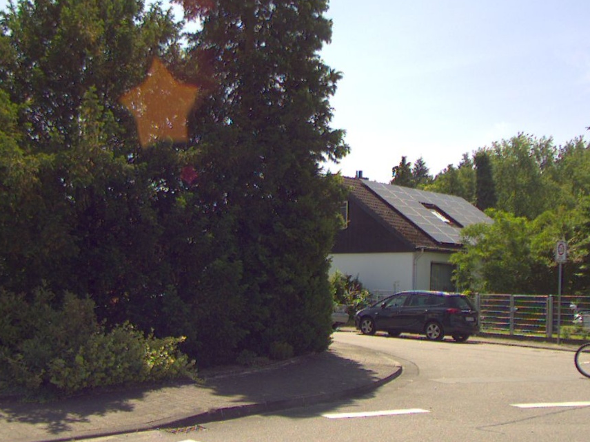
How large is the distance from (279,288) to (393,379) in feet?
9.98

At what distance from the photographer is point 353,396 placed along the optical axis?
9647mm

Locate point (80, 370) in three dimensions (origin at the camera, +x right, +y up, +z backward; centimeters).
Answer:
(-275, -185, -836)

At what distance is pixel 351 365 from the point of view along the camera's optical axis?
40.0ft

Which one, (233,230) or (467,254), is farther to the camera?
(467,254)

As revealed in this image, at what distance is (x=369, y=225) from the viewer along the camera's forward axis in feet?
111

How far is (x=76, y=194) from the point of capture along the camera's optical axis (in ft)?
33.3

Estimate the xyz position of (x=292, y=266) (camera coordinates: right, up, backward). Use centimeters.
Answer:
(-7, -86, -1337)

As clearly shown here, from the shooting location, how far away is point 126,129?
1115 centimetres

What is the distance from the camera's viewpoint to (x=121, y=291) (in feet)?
40.5

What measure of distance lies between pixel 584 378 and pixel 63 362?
30.1ft

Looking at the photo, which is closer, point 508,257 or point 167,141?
point 167,141

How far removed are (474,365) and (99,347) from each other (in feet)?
27.2

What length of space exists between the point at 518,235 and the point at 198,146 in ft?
71.4

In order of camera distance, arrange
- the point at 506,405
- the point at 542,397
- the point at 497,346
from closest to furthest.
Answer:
the point at 506,405 < the point at 542,397 < the point at 497,346

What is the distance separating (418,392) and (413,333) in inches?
571

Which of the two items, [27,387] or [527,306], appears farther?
[527,306]

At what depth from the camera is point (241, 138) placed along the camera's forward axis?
12.9 m

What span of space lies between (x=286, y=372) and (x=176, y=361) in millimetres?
2077

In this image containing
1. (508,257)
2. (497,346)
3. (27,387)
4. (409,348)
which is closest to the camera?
(27,387)

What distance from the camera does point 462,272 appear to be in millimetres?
32088

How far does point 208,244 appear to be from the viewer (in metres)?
11.4

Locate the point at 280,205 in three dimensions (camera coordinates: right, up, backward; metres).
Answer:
(-0.32, 0.30, -14.16)
